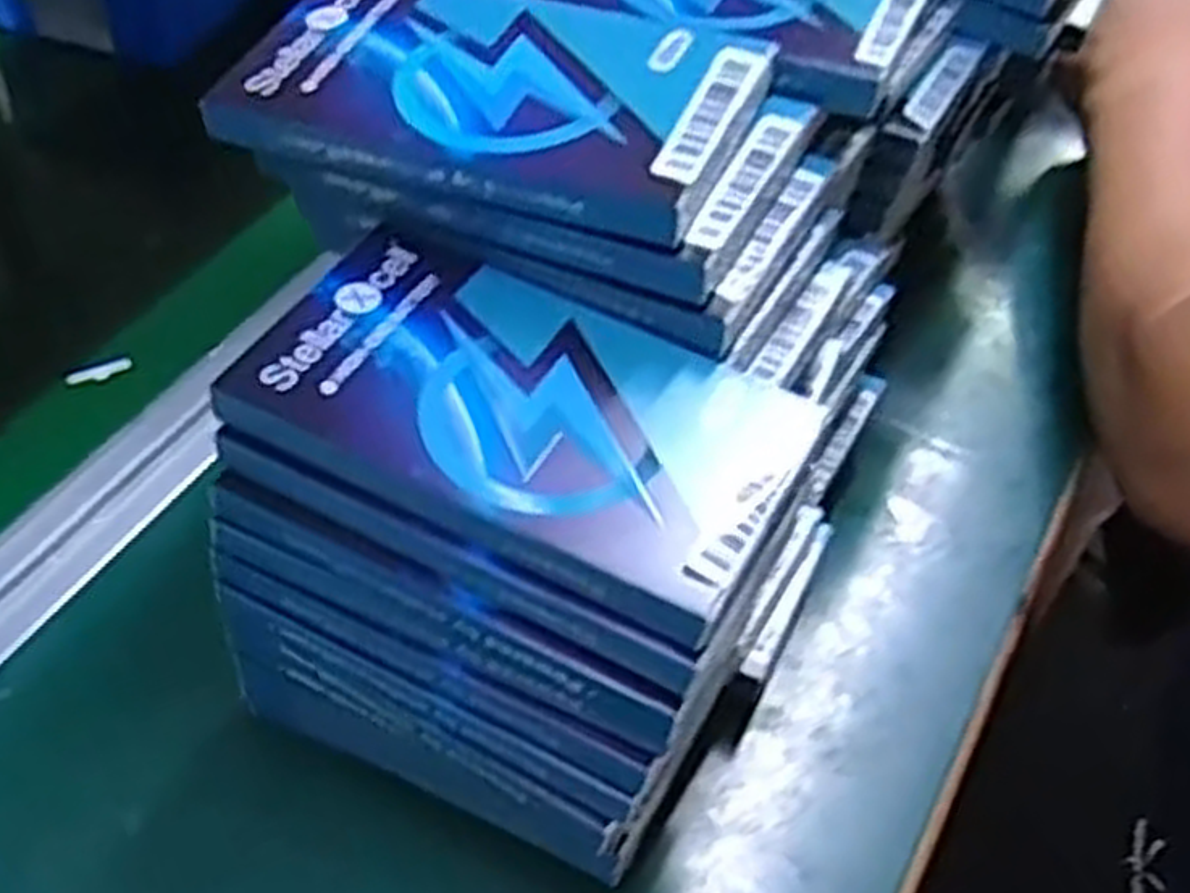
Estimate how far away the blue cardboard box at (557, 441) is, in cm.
30.6
